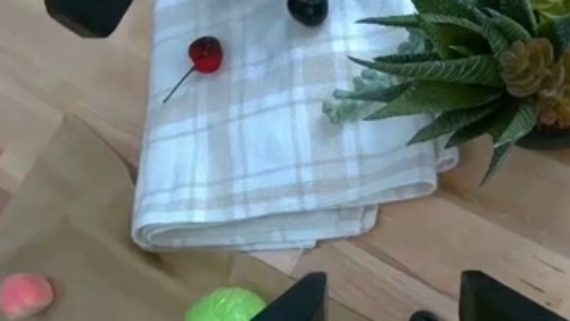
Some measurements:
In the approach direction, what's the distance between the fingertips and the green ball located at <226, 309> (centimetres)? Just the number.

14.7

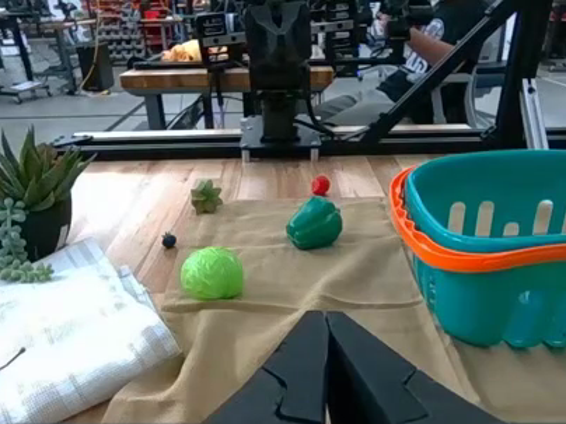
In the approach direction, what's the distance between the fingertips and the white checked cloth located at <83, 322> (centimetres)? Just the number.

19.0

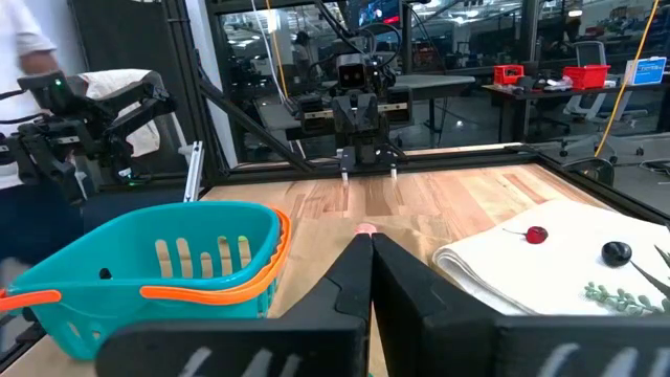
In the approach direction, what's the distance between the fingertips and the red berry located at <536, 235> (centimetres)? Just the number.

26.6

